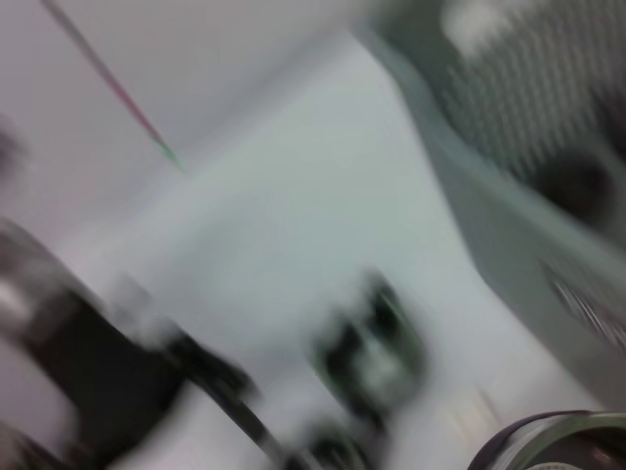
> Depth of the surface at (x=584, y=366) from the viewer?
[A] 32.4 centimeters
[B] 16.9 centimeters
A
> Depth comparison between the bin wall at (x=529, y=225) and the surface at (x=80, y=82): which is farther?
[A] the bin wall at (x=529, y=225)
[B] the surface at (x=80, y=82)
B
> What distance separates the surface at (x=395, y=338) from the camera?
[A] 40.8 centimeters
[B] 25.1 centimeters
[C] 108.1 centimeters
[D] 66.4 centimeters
A
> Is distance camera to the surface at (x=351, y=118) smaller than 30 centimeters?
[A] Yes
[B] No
B
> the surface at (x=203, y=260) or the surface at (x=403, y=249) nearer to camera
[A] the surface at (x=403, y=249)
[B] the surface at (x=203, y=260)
A
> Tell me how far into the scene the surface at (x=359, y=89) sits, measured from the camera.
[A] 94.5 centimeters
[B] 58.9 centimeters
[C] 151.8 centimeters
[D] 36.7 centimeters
B
